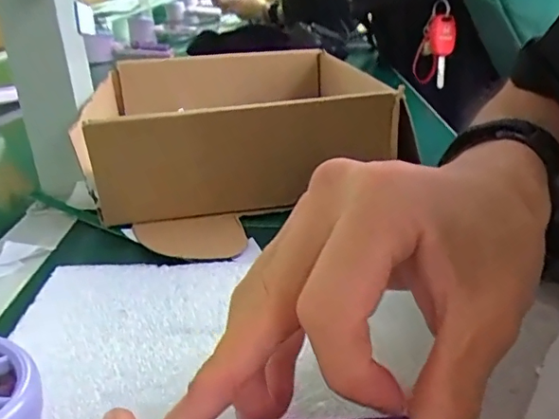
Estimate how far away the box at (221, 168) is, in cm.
42.7
